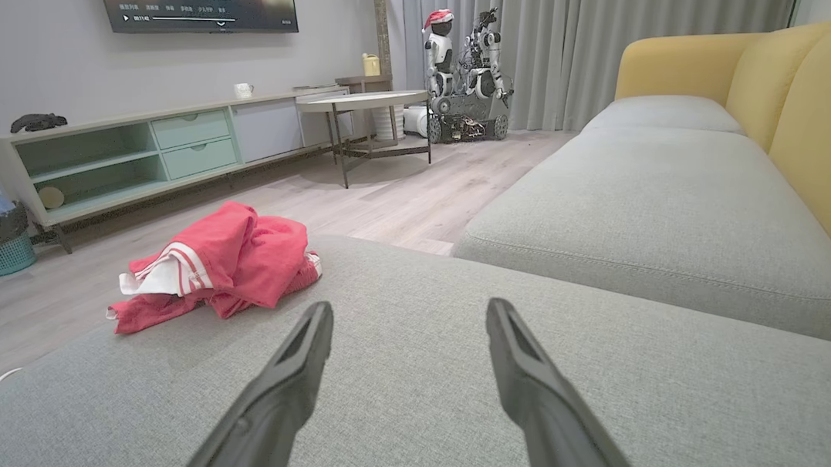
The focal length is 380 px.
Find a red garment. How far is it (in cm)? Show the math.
Position in the image: (237, 250)
Edges: (197, 221), (218, 315)
Size in the image = √((218 - 197)² + (315 - 221)²) = 96 px
Actual size ≈ 9.9 cm
Distance from the camera = focal length · actual size / size in the image = 380 · 9.9 / 96 = 39.2 cm
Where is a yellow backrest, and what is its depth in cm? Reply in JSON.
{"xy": [775, 53], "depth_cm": 122.9}
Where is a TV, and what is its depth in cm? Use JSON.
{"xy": [158, 3], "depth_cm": 189.4}
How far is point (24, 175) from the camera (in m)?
1.42
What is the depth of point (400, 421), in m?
0.26
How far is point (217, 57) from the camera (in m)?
2.29
